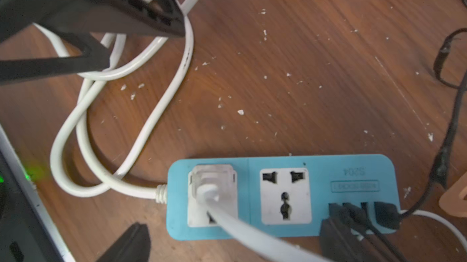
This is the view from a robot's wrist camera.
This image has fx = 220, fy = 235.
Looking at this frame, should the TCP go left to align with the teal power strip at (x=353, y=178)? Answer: no
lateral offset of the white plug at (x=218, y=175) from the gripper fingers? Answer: 0.3 cm to the left
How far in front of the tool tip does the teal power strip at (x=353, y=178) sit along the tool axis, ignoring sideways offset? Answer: 5.1 cm
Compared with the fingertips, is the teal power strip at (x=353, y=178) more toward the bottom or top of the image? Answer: top
